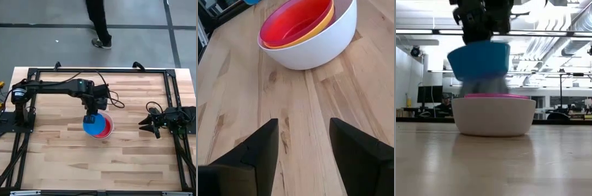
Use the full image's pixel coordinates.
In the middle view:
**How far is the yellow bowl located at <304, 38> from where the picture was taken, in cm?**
23.9 centimetres

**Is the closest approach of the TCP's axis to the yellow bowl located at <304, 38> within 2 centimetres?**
no

